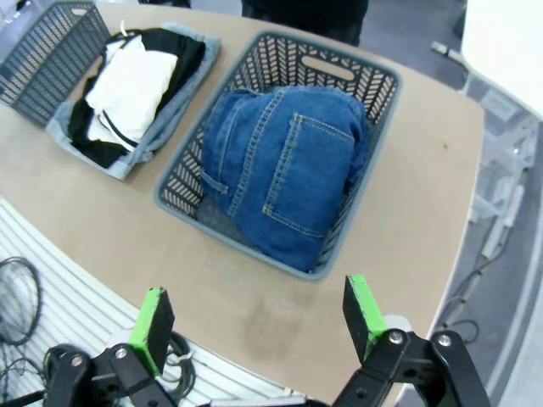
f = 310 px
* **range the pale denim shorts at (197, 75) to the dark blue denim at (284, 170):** 29.1 cm
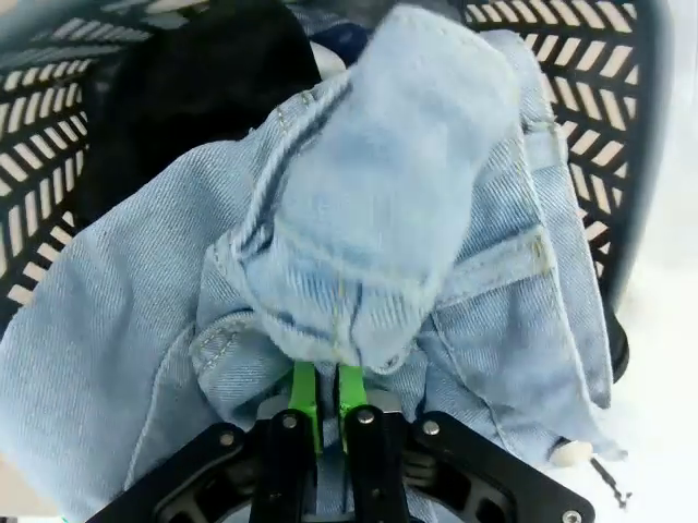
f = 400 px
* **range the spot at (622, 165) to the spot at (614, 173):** 0.6 cm
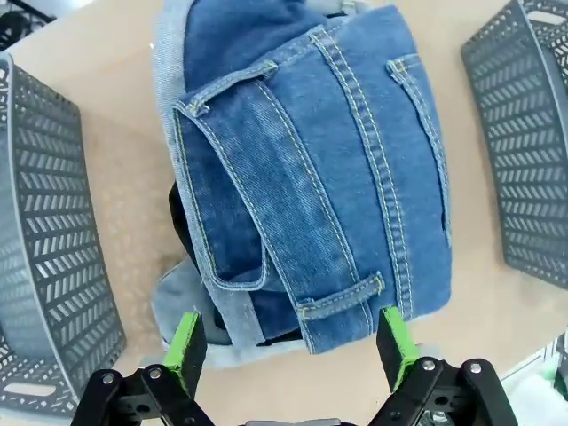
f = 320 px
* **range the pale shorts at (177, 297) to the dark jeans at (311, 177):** 16.4 cm
